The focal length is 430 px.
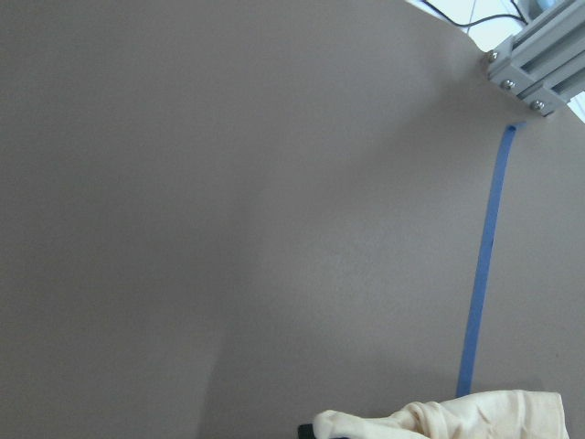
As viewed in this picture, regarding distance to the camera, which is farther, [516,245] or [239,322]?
[516,245]

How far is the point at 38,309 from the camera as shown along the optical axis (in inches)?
7.64

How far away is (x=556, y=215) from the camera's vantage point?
0.337 metres

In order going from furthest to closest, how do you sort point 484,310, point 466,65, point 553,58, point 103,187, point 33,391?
1. point 466,65
2. point 553,58
3. point 484,310
4. point 103,187
5. point 33,391

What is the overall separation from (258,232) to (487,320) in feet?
0.543

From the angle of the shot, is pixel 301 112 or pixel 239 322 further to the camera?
pixel 301 112

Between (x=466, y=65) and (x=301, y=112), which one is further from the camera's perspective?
(x=466, y=65)

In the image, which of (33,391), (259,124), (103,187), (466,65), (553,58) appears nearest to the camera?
(33,391)

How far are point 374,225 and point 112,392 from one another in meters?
0.173

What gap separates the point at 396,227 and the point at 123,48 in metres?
0.199

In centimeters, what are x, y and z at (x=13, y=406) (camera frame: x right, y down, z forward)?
(-11.9, 7.9, 18.0)

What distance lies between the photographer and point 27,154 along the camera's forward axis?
8.33 inches

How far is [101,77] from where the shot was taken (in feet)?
0.777

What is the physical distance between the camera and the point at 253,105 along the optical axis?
0.266 meters

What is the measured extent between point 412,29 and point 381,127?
0.101m

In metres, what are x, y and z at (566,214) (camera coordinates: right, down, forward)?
(0.220, -0.006, 0.342)

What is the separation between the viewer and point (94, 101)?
0.231 meters

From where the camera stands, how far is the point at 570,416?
28.4cm

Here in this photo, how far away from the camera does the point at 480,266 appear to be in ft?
0.965

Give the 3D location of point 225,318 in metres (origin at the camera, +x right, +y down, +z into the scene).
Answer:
(-0.035, 0.051, 0.222)

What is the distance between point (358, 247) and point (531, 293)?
14.1cm

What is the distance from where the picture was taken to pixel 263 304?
0.761 feet

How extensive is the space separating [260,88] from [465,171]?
0.162 meters
